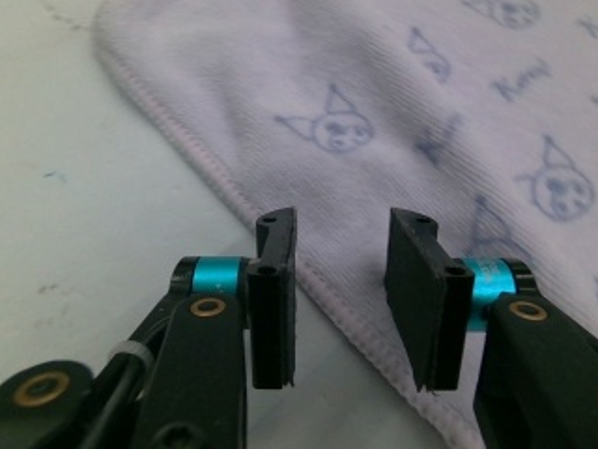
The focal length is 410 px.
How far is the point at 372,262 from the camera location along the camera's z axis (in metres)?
0.114

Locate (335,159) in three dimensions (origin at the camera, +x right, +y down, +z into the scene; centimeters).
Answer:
(1.1, -2.0, 12.8)

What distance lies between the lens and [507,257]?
0.113 metres

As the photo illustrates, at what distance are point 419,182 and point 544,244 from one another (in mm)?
40

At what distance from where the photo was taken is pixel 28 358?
0.327 ft

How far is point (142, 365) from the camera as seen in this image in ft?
0.212

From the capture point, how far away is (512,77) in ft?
0.476

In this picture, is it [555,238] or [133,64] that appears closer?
[555,238]

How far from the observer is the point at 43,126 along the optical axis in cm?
12.9

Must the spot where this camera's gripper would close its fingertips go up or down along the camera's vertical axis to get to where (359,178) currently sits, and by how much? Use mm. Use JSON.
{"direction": "up", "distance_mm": 22}

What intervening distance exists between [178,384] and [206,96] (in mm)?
105

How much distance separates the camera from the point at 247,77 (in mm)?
140

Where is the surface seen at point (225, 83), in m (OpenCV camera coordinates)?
(-0.025, -0.048, 0.139)

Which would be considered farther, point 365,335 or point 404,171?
point 404,171

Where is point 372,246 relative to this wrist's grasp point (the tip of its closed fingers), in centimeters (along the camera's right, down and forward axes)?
(1.0, -0.1, 0.3)

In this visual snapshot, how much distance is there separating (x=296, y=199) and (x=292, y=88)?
43mm

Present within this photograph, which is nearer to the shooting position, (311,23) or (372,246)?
(372,246)

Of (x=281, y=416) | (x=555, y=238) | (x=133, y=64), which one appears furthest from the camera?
(x=133, y=64)

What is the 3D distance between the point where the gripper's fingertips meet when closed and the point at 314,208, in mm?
15

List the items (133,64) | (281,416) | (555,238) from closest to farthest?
(281,416), (555,238), (133,64)

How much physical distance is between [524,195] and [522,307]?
6.7cm

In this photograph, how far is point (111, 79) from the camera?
138 mm

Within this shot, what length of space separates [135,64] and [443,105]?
10.8 centimetres

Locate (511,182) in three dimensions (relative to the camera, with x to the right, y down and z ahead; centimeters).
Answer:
(6.7, -1.3, 12.6)

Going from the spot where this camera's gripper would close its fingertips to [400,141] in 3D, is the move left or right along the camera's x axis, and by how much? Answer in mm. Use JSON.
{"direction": "right", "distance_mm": 22}

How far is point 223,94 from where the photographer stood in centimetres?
13.7

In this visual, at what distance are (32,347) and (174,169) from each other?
0.060 meters
